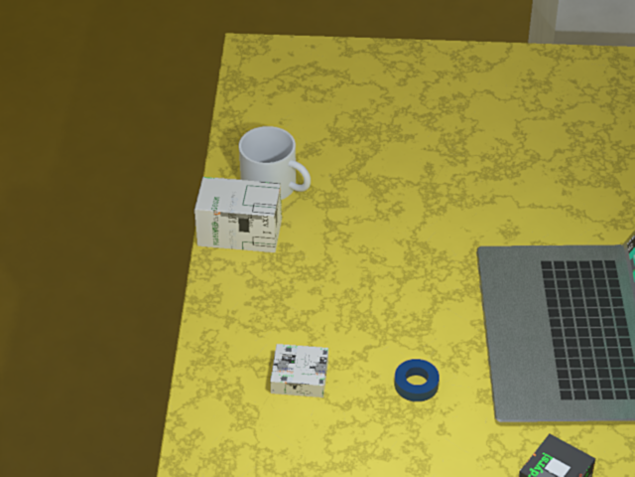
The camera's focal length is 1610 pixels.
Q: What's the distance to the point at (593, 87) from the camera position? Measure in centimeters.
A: 270 centimetres.
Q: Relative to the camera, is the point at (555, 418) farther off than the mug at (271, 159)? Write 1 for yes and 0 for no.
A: 0
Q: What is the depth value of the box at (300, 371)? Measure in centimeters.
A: 224 centimetres.
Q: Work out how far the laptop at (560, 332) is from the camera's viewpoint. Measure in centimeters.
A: 230 centimetres.
